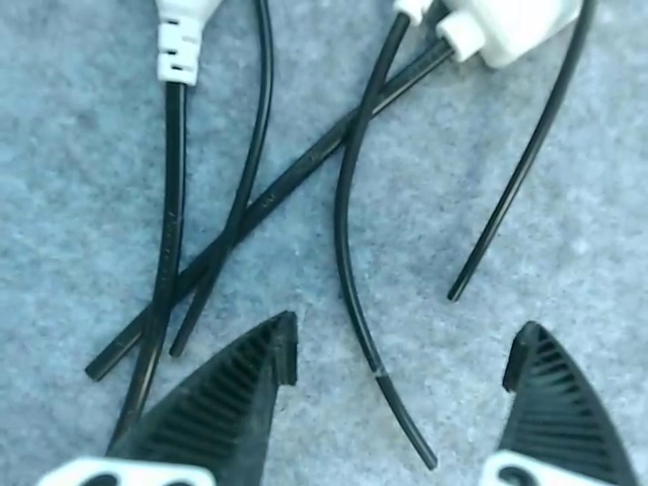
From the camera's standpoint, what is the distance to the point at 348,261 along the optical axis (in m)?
0.124

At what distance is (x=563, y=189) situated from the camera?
128 mm

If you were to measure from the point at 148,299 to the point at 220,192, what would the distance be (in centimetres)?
3.5

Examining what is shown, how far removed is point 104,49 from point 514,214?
0.387 feet

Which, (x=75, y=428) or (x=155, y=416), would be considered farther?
(x=75, y=428)

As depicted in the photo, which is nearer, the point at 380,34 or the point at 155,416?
the point at 155,416

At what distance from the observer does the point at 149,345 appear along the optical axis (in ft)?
0.398

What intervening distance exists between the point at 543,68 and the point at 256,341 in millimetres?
105

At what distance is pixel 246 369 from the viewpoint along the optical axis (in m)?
0.100

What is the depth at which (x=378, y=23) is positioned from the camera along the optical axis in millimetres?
122

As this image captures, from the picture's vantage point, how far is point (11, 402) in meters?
0.124

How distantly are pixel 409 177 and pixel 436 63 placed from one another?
0.031 metres

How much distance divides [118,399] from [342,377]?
0.062 m

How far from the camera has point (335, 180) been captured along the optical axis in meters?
0.125

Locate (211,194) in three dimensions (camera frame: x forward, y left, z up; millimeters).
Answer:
(123, 33, 13)

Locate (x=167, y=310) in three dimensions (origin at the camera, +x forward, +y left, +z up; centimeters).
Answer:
(12.1, 4.4, -1.8)

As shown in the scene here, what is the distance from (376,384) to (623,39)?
118mm

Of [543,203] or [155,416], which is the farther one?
[543,203]

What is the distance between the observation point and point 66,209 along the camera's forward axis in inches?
4.76

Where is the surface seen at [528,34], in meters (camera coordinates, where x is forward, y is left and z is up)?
(0.109, -0.046, 0.050)

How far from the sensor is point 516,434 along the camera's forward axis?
83 mm
